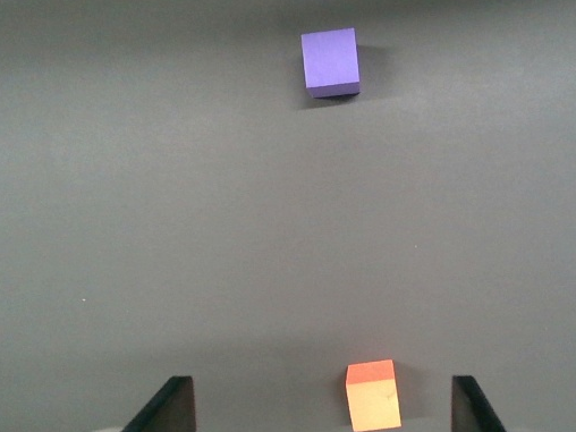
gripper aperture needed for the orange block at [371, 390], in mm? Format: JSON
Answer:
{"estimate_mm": 58}
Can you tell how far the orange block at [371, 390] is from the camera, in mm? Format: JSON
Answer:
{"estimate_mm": 536}
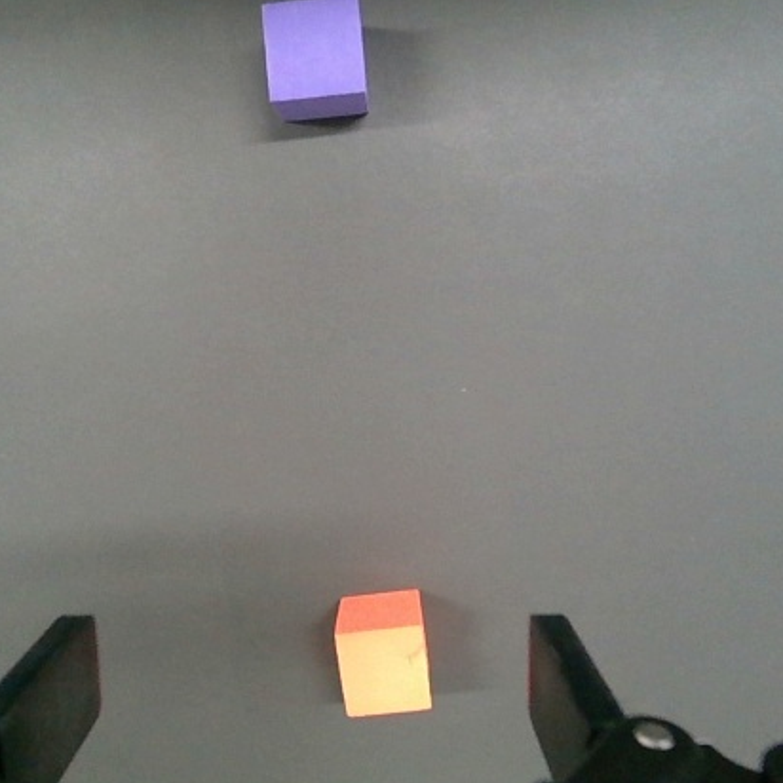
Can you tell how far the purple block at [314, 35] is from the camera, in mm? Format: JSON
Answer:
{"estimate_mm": 459}
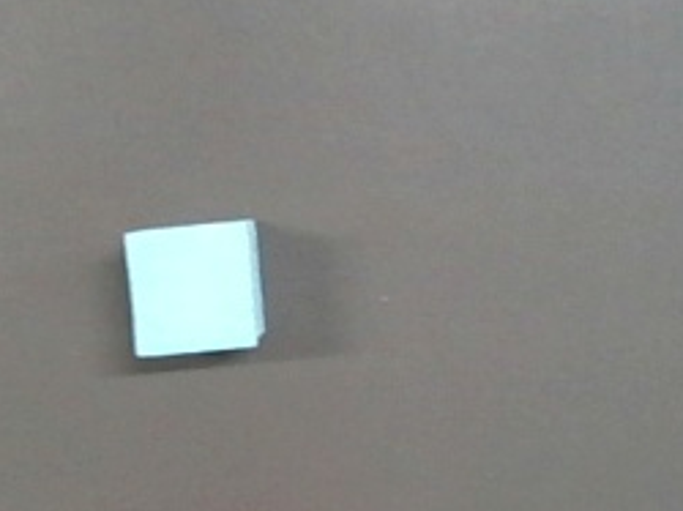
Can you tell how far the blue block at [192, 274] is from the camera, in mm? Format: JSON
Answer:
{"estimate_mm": 492}
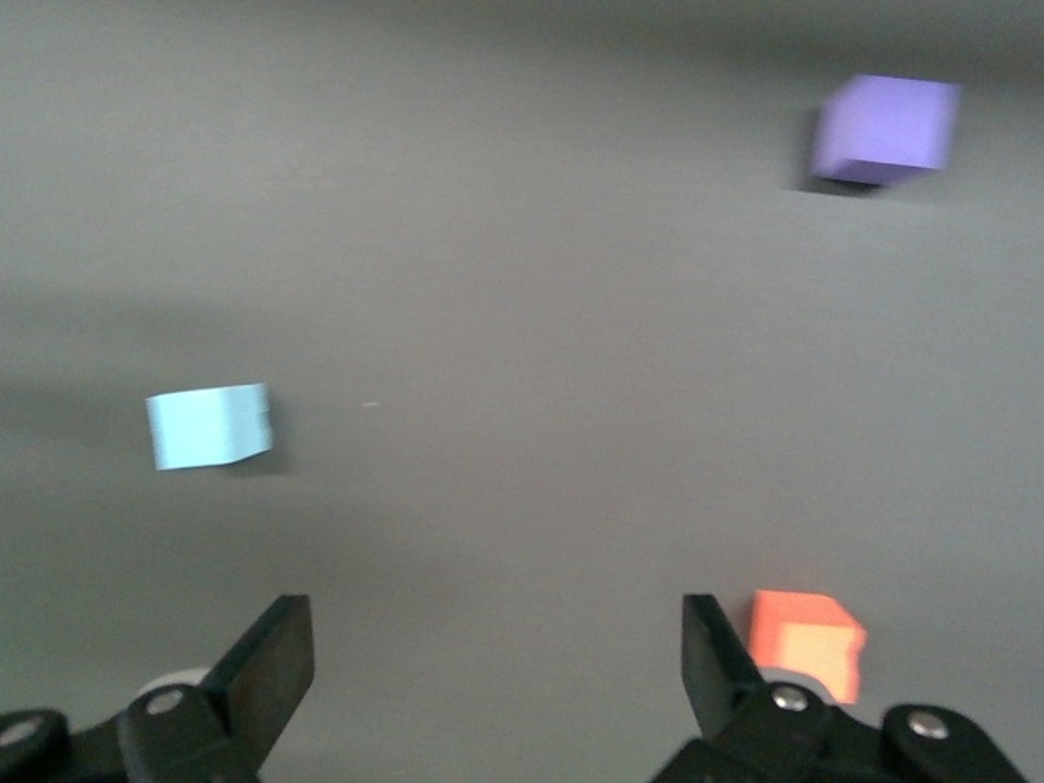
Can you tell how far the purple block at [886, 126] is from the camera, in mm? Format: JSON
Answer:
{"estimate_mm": 455}
